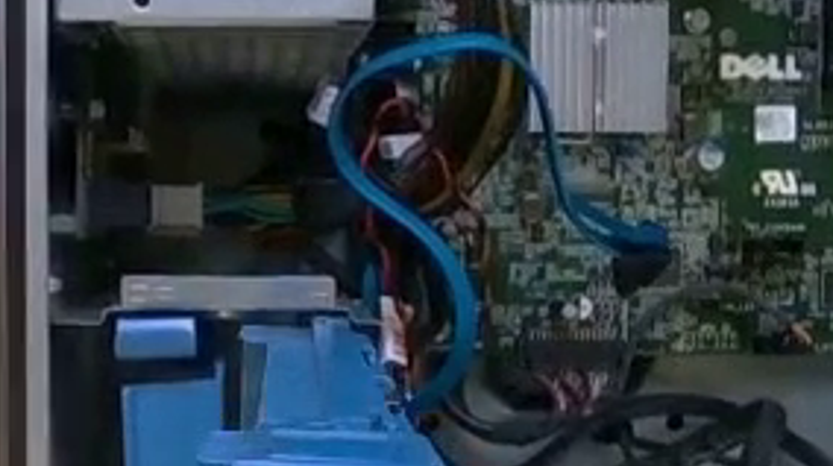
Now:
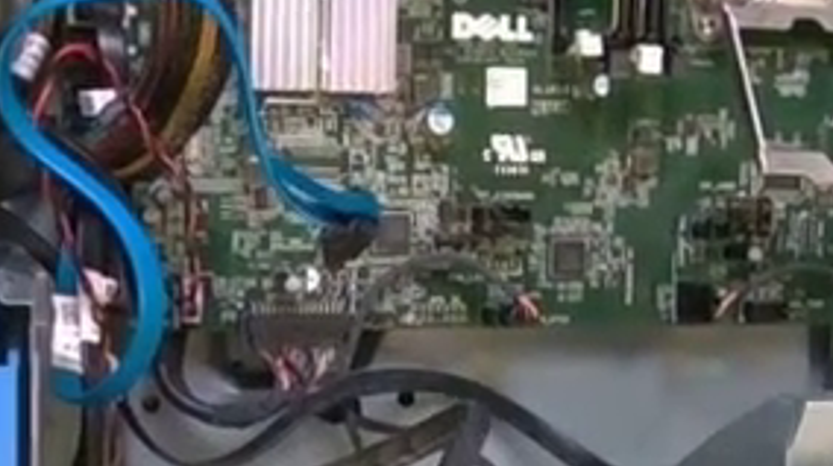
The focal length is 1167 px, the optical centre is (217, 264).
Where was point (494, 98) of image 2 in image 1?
[763, 134]
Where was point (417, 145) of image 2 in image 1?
[687, 180]
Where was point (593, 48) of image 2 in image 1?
out of view
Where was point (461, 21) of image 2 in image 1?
[730, 62]
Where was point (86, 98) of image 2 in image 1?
[385, 143]
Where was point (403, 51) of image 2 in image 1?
[673, 92]
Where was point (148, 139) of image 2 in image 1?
[448, 178]
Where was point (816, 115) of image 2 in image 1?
out of view
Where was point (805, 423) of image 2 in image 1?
out of view
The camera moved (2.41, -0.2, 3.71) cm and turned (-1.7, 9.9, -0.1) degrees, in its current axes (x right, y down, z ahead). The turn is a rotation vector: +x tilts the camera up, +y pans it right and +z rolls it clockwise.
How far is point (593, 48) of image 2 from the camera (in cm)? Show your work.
Same point in image 1: out of view, so can't triangulate
Depth ≈ 34.0 cm
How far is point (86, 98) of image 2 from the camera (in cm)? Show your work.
Same point in image 1: (385, 143)
Lens distortion: small
With the camera's turn undone = (385, 143) rotated by (1.7, -9.9, 0.1) degrees = (183, 109)
Parallax in x = 183 - 86 = 97 px
Pixels from centre = 183 - 217 = -34 px
Depth = (focal length · move right - pixels from centre · move ahead) / parallax = (1167 · 2.41 - (-34) · 3.71) / 97 = (2812.47 - (-126.14)) / 97 = 2938.61 / 97 = 30.3 cm
